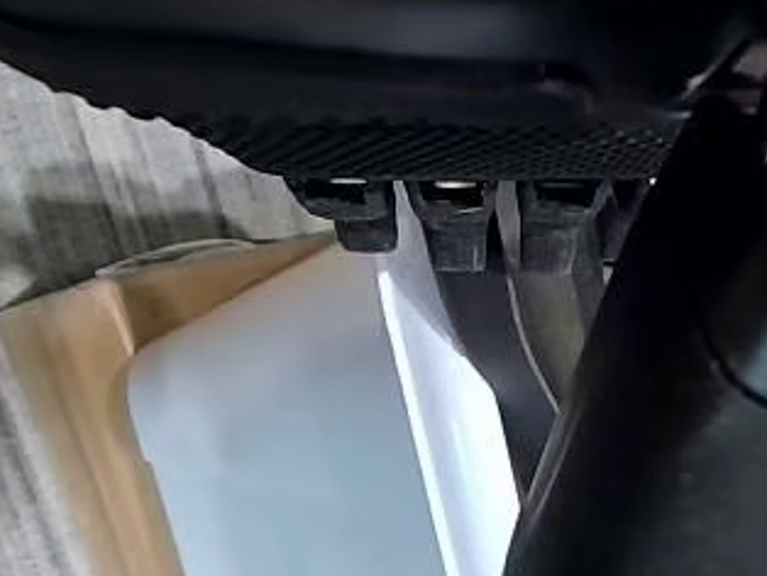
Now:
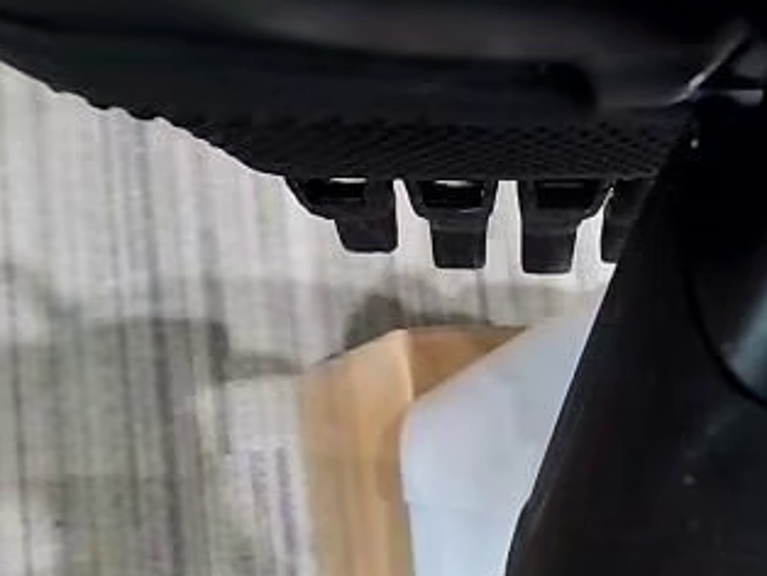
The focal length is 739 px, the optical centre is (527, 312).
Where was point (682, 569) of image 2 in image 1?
on the gripper
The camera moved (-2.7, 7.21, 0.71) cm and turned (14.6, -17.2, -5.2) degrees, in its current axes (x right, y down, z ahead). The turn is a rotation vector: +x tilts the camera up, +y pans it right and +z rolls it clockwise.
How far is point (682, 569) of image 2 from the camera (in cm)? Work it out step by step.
In image 1: it moves with the camera, so can't triangulate
Depth by eye ≈ 7.0 cm
